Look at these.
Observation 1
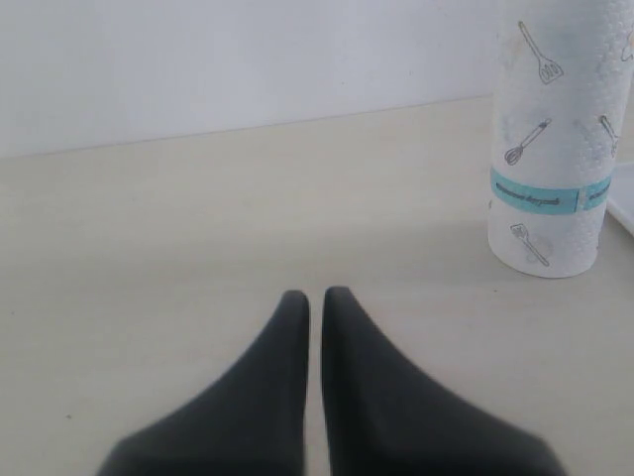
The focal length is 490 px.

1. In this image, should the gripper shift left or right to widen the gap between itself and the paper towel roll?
Left
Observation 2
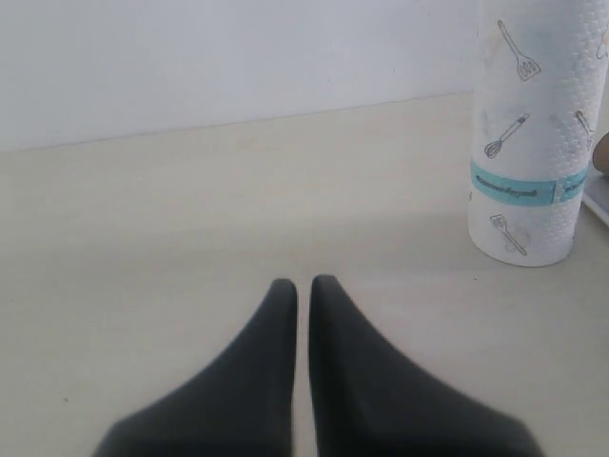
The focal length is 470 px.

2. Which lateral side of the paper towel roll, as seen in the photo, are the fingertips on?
Left
